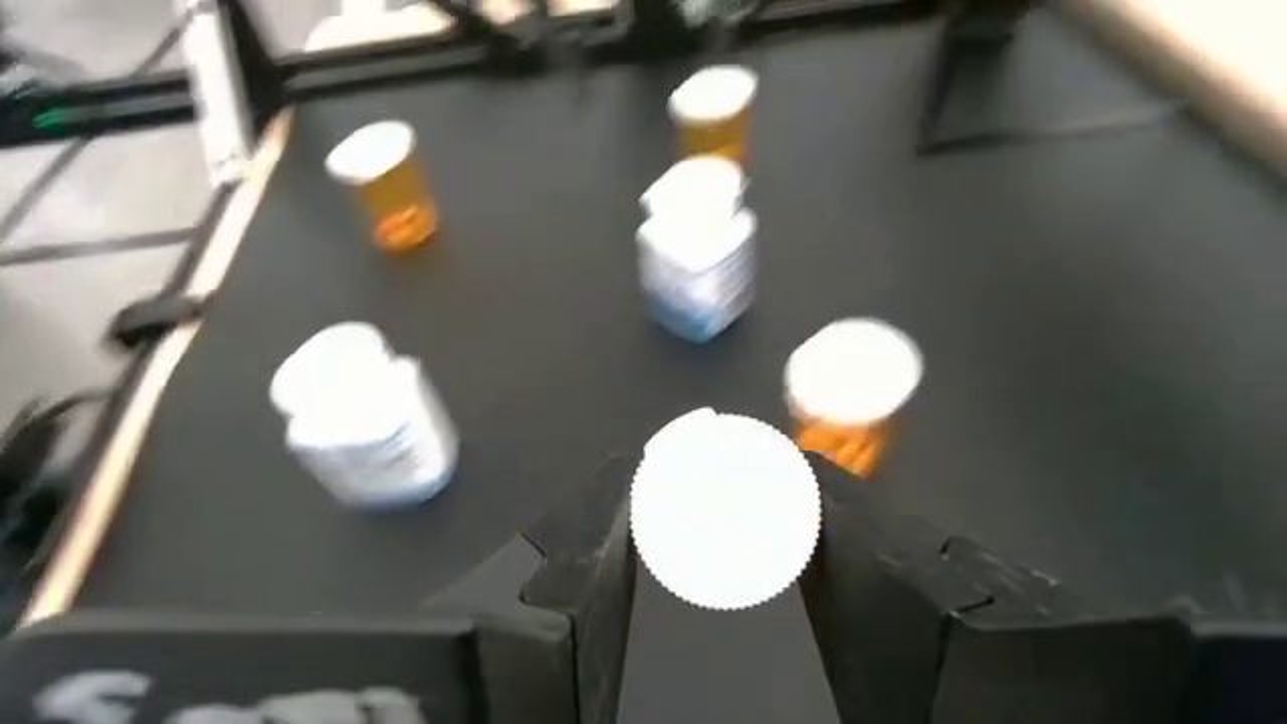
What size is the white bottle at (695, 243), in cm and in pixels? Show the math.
True size ~ 9.7 cm
Edge pixels: (695, 157), (695, 340)
Apparent size = 340 - 157 = 183 px
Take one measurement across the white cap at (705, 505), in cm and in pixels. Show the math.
True size ~ 2.6 cm
Edge pixels: (635, 482), (816, 542)
Apparent size = sqrt((816 - 635)**2 + (542 - 482)**2) = 191 px
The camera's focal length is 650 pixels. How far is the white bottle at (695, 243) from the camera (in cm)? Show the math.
Distance from the camera = focal length * true size / apparent size = 650 * 9.7 / 183 = 34.5 cm
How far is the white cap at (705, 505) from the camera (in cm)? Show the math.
Distance from the camera = focal length * true size / apparent size = 650 * 2.6 / 191 = 8.8 cm
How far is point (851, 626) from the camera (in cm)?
7.8
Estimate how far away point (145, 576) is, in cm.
30.5
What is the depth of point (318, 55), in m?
0.604
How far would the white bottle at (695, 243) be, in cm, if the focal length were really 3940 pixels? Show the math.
Distance from the camera = focal length * true size / apparent size = 3940 * 9.7 / 183 = 208.8 cm
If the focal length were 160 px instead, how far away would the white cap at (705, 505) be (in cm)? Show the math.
Distance from the camera = focal length * true size / apparent size = 160 * 2.6 / 191 = 2.2 cm
